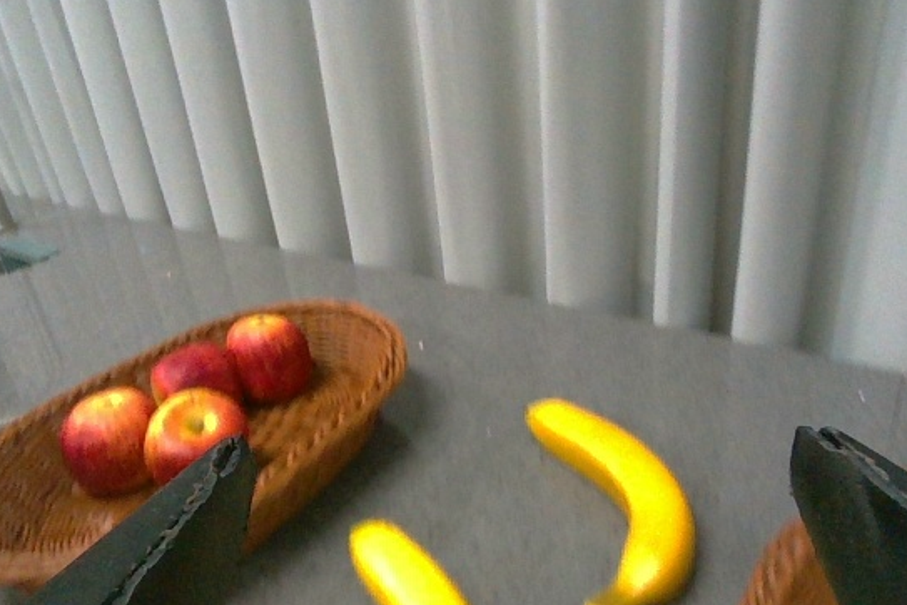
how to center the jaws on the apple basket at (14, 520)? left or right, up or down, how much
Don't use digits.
twenty-eight centimetres left, then twenty-six centimetres down
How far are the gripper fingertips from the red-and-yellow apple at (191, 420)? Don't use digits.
thirty-eight centimetres
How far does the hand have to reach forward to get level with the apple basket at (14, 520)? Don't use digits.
twenty-one centimetres
